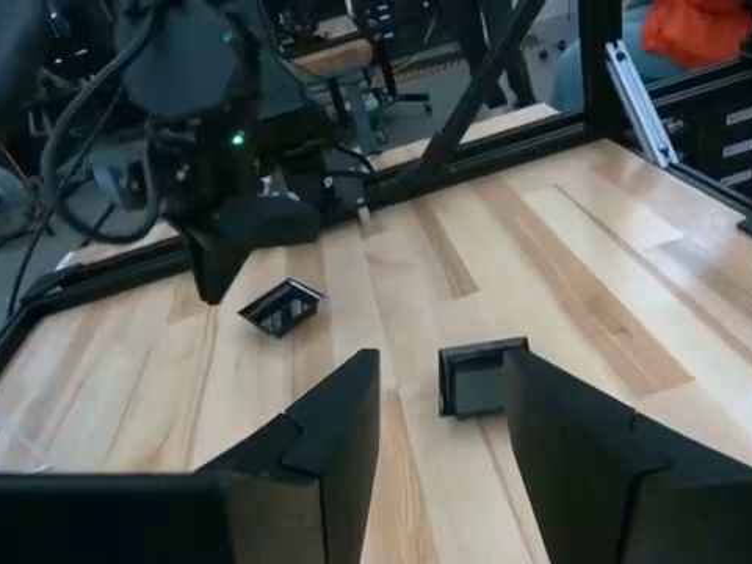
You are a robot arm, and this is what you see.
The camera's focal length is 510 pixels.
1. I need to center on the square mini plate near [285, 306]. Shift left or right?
left
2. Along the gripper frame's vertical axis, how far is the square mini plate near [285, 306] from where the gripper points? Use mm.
down 122 millimetres
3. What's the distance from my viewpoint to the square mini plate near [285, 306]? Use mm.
471 millimetres
